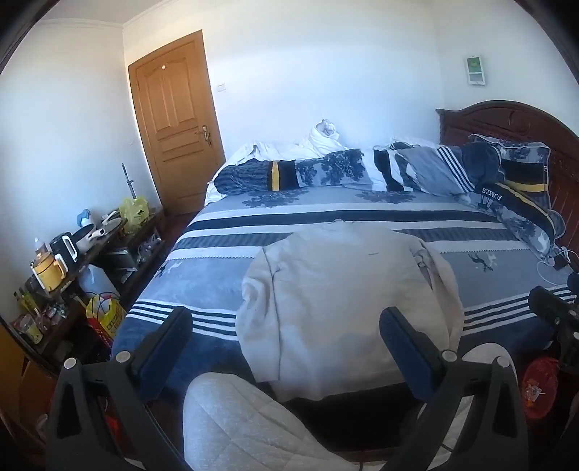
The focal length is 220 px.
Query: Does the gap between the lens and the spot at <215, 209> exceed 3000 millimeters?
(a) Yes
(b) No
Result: b
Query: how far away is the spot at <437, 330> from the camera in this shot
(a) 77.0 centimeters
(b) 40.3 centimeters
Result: b
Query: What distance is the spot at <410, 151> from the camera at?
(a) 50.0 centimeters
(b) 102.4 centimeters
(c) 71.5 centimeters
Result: b
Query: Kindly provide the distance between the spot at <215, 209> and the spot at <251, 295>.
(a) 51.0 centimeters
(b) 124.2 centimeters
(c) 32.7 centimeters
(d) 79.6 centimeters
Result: d
